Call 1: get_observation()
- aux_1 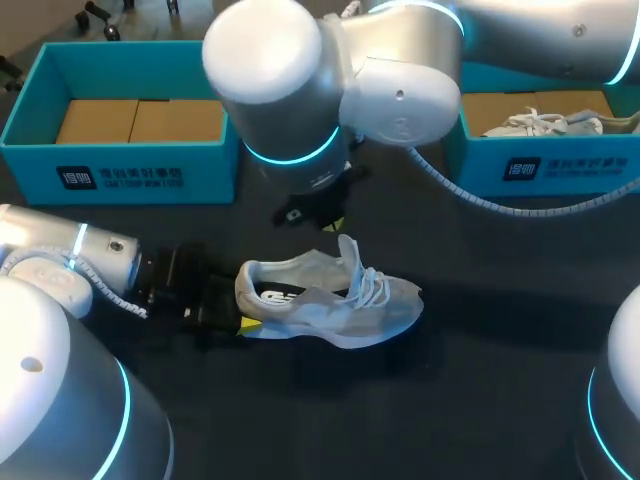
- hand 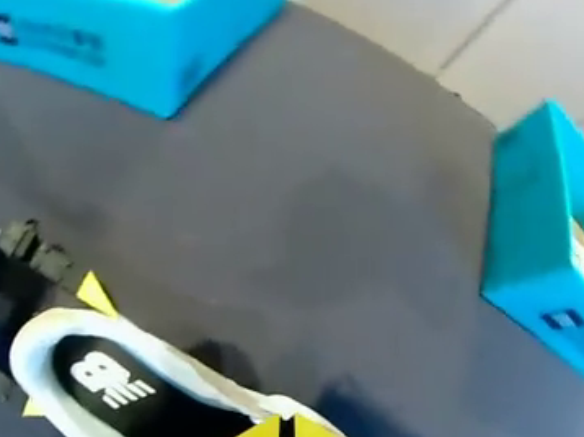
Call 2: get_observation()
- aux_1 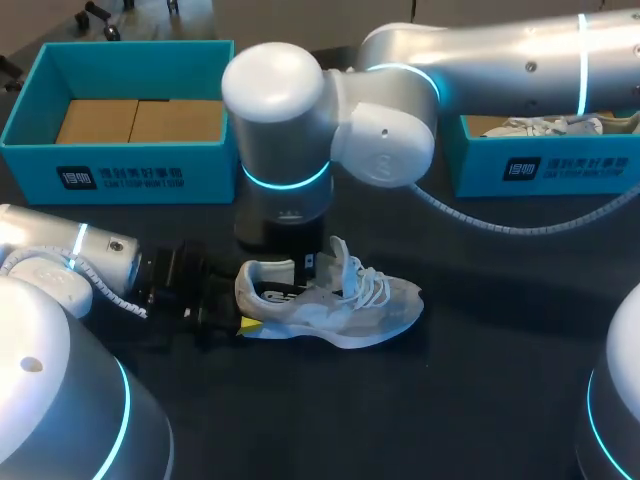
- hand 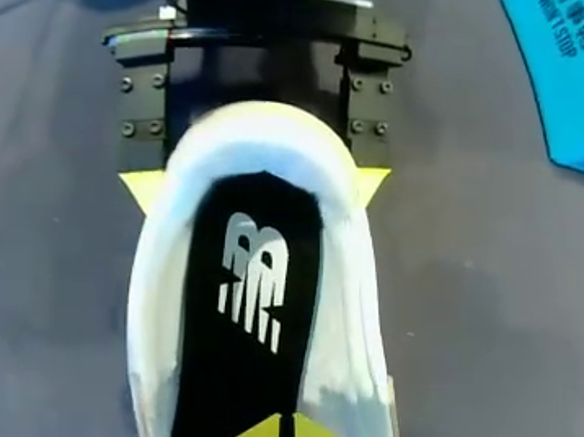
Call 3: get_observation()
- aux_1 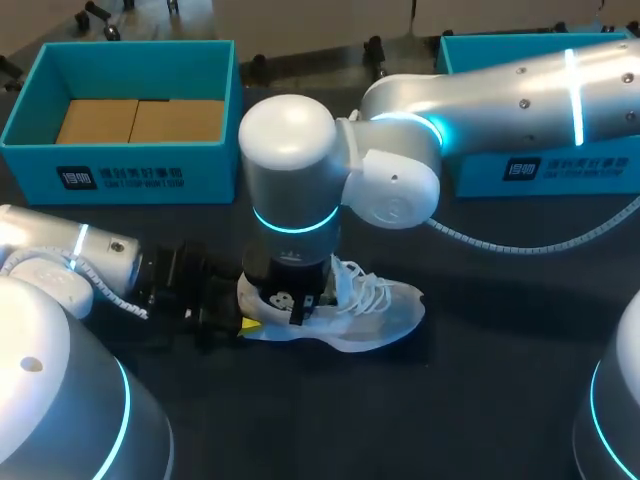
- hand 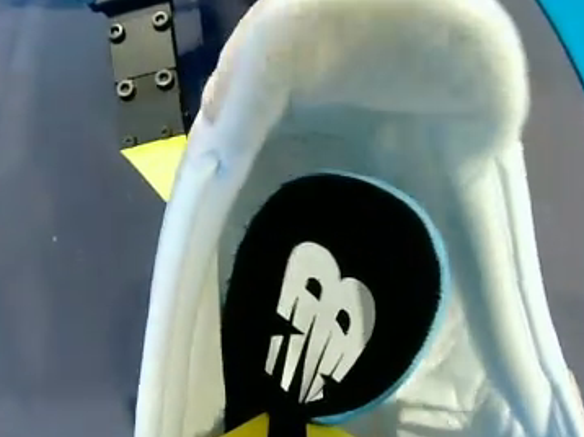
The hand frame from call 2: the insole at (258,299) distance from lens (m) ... 0.147
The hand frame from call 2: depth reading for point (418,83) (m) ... 0.219
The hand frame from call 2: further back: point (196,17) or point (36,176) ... point (36,176)
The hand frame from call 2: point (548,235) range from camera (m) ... 0.218
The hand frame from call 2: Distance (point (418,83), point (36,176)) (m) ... 0.263
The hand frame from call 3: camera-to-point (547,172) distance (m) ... 0.165
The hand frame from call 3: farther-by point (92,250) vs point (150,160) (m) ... 0.044
